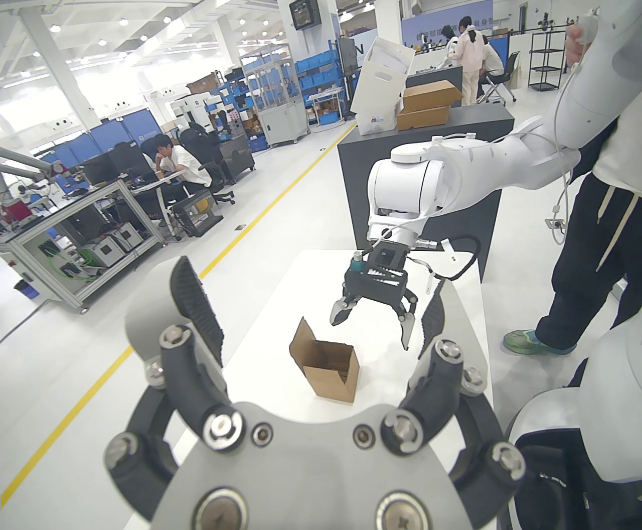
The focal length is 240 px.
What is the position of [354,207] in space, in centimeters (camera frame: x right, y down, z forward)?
(23.9, -35.2, 138.6)

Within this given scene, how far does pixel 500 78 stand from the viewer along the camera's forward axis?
3996 millimetres

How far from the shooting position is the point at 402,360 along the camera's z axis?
0.521 m

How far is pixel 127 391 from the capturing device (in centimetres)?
148.5

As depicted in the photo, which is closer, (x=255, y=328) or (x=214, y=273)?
(x=255, y=328)

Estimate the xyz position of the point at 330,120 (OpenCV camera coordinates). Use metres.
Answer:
(0.494, -4.110, 6.593)

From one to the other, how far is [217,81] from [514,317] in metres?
8.446

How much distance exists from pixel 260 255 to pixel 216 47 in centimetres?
790.9

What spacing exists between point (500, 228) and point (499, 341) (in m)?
1.033

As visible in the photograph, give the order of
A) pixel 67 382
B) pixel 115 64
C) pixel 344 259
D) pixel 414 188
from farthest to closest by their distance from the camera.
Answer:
pixel 115 64 > pixel 67 382 > pixel 344 259 > pixel 414 188

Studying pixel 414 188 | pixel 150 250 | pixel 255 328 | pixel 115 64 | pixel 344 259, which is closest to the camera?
pixel 414 188

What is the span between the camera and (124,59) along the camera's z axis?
18.034 ft

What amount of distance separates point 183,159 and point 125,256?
1371 millimetres

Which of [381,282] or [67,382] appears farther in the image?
[67,382]

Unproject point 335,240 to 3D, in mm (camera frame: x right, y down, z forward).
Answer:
(202, -252, 2181)

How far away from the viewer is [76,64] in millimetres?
4937

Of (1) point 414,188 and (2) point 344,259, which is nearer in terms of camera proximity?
(1) point 414,188

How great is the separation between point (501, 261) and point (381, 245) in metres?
1.630

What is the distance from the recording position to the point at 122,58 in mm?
5461

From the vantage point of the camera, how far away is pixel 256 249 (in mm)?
2386

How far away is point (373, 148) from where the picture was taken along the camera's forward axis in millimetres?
1133

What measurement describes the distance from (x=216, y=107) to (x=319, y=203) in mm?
4056

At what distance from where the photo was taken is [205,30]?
20.459ft
